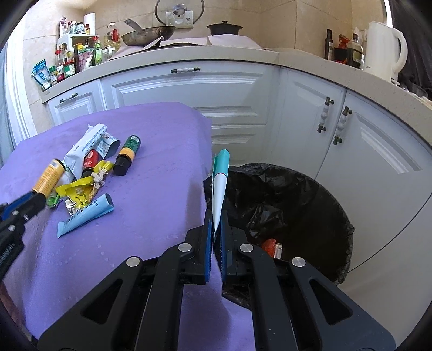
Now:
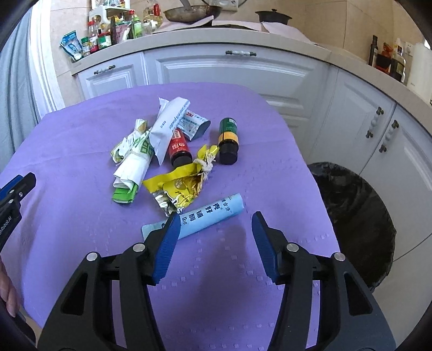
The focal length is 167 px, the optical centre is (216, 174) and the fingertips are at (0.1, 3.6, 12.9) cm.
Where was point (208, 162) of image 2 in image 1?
[99, 174]
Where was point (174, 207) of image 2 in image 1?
[75, 208]
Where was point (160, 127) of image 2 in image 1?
[74, 150]
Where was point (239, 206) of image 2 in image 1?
[105, 205]
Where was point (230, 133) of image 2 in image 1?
[125, 149]
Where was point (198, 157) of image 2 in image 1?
[94, 171]
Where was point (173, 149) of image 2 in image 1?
[83, 166]
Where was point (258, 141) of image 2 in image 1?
[157, 151]
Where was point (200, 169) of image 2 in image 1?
[93, 180]
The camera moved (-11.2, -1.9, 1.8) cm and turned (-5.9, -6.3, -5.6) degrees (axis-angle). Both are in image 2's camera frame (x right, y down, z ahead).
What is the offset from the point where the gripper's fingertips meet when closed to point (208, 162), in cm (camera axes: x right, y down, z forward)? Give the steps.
In image 1: (99, 174)
Lens distortion: too large to triangulate
Depth by eye ≈ 15.4 cm
Right of the camera = (x − centre x) × depth ÷ focal length = (208 − 216) × 15.4 ÷ 167 = -0.7 cm
Down from the camera = (y − centre y) × depth ÷ focal length = (162 − 174) × 15.4 ÷ 167 = -1.1 cm
Offset = (right, down, depth) − fingertips = (-0.7, -1.1, 15.4) − (0.1, 3.6, 12.9) = (-0.8, -4.7, 2.5) cm
Between the fingers? no
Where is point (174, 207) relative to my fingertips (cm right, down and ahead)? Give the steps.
In image 1: (75, 208)
Lens distortion: too large to triangulate
Depth by eye ≈ 13.4 cm
Right of the camera = (x − centre x) × depth ÷ focal length = (174 − 216) × 13.4 ÷ 167 = -3.4 cm
Down from the camera = (y − centre y) × depth ÷ focal length = (207 − 174) × 13.4 ÷ 167 = 2.6 cm
Offset = (right, down, depth) − fingertips = (-3.4, 2.6, 13.4) − (0.1, 3.6, 12.9) = (-3.5, -1.0, 0.5) cm
Between the fingers? maybe
